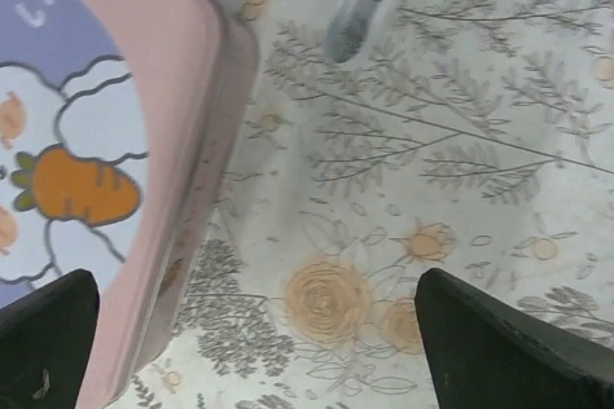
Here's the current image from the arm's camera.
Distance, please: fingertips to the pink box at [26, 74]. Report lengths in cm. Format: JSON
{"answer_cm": 14}
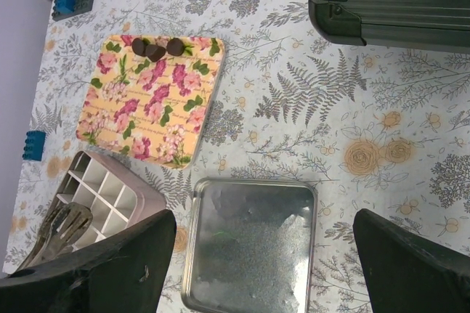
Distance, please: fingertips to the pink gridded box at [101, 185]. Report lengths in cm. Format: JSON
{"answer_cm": 42}
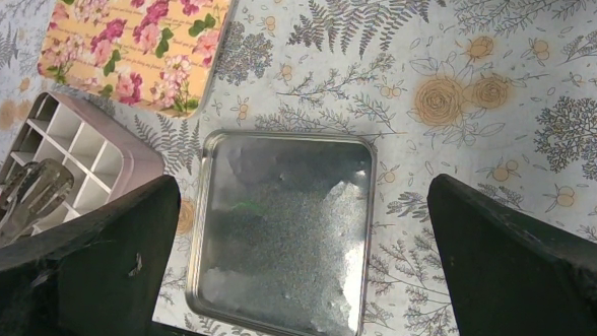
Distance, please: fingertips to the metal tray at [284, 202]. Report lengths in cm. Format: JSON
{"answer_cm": 28}
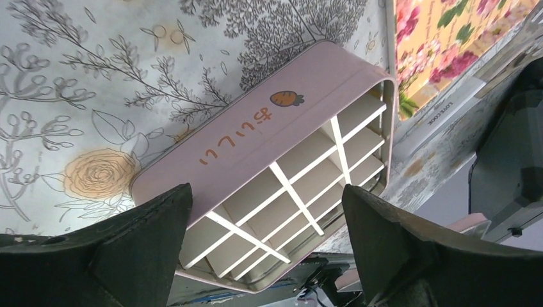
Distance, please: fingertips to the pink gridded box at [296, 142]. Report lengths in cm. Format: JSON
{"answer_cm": 3}
